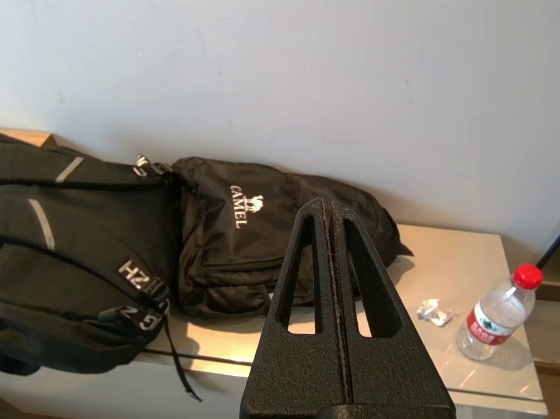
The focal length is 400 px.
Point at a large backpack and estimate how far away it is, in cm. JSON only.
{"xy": [40, 231], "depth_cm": 48.4}
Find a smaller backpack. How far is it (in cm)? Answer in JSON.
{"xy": [243, 199], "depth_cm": 66.6}
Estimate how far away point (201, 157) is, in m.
0.756
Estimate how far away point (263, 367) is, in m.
0.078
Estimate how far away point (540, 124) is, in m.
0.621
